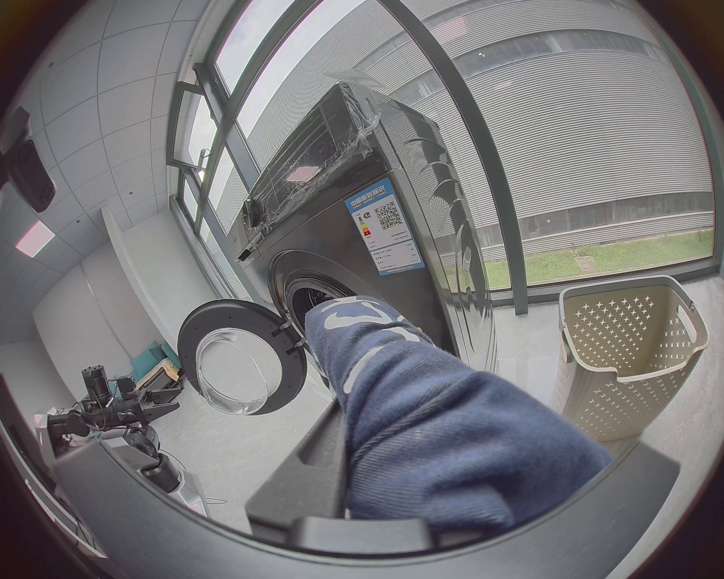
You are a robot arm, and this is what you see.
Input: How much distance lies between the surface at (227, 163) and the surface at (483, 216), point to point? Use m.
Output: ~2.175 metres
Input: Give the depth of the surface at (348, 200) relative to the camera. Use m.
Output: ~0.226 metres
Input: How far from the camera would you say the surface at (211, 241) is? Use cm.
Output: ~280.8 centimetres
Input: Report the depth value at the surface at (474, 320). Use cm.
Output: ~34.2 centimetres
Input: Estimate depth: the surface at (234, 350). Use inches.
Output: ~20.2 inches
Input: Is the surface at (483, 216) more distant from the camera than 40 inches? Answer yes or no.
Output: no
